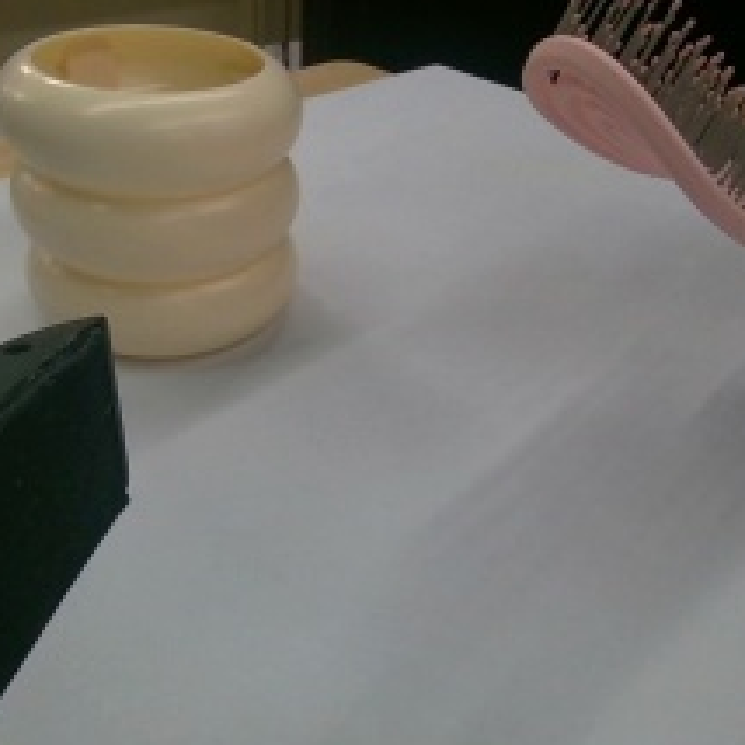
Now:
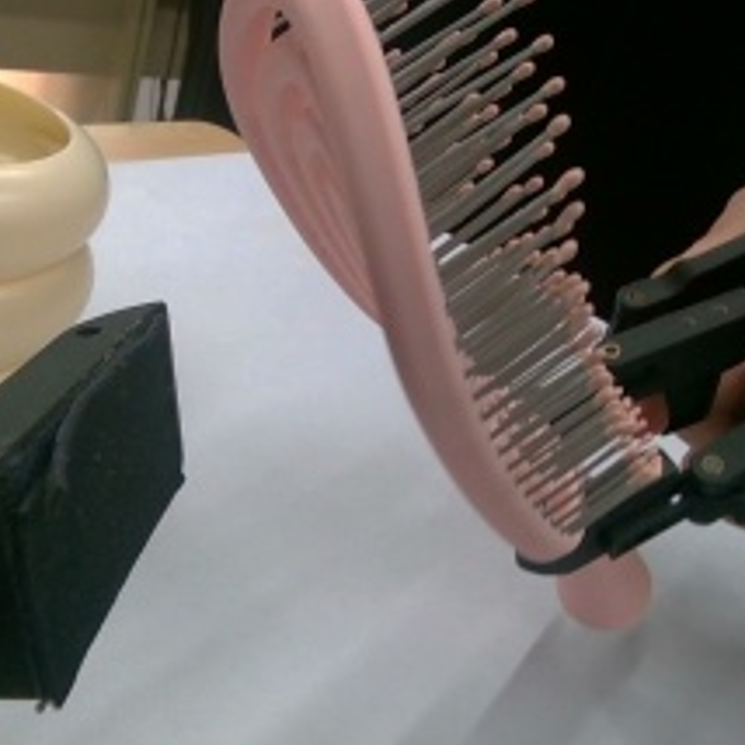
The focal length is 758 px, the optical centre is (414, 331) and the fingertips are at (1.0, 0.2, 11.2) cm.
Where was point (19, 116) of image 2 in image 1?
[216, 57]
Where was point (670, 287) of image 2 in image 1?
out of view
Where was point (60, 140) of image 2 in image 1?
[255, 67]
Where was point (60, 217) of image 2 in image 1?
[272, 126]
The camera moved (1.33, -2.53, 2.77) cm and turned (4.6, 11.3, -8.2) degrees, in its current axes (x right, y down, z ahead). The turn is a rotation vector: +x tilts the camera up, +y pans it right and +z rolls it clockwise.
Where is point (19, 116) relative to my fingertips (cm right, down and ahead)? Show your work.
Match in image 1: (216, 57)
Lens distortion: small
Without the rotation = (216, 57) rotated by (-4.6, -11.3, 8.2) degrees = (94, 71)
Shift in x = 94 − 19 = 75 px
Pixels from centre = 94 − 414 = -320 px
Depth = (focal length × move right − pixels from centre × move ahead) ÷ shift = (758 × 1.33 − (-320) × 2.77) ÷ 75 = (1008.14 − (-886.4)) ÷ 75 = 1894.54 ÷ 75 = 25.3 cm
Right of the camera = (x − centre x) × depth ÷ focal length = (19 − 414) × 25.3 ÷ 758 = -13.2 cm
Down from the camera = (y − centre y) × depth ÷ focal length = (116 − 331) × 25.3 ÷ 758 = -7.2 cm
From the fingertips = (right, down, depth) − fingertips = (-13.2, -7.2, 25.3) − (1.0, 0.2, 11.2) = (-14.2, -7.4, 14.1) cm
If I closed now, would that point be between the fingertips? no
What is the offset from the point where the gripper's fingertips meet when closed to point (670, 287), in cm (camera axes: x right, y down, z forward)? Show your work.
Match in image 1: out of view, so can't triangulate
Estimated depth ≈ 21.4 cm
Right of the camera = (x − centre x) × depth ÷ focal length = (670 − 414) × 21.4 ÷ 758 = 7.2 cm
Down from the camera = (y − centre y) × depth ÷ focal length = (287 − 331) × 21.4 ÷ 758 = -1.2 cm
From the fingertips = (right, down, depth) − fingertips = (7.2, -1.2, 21.4) − (1.0, 0.2, 11.2) = (6.2, -1.4, 10.2) cm
If I closed now, would that point be between the fingertips? no
